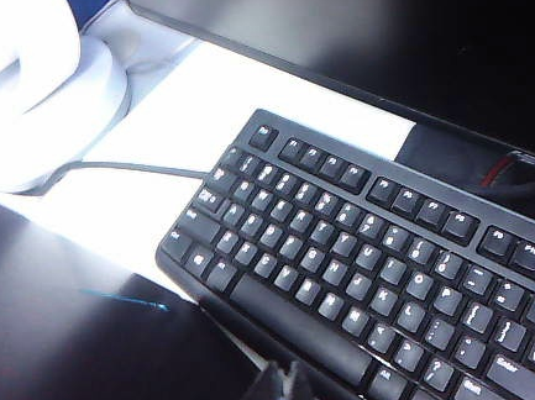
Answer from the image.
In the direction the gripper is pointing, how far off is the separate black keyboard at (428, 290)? 18.1 cm
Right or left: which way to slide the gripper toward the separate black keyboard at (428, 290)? right
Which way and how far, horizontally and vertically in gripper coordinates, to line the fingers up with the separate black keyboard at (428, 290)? 6.0 cm to the right, 16.3 cm down
